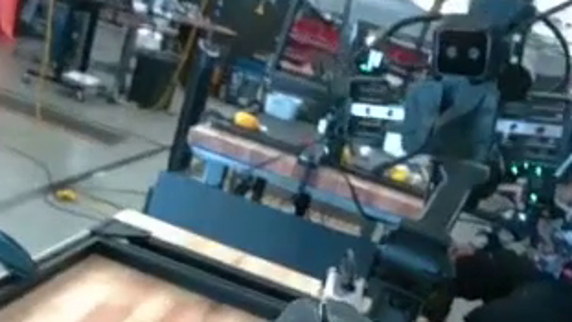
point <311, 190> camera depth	1.7 m.
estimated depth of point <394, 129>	0.5 m.
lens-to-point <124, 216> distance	0.9 m.
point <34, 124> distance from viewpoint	4.6 m.
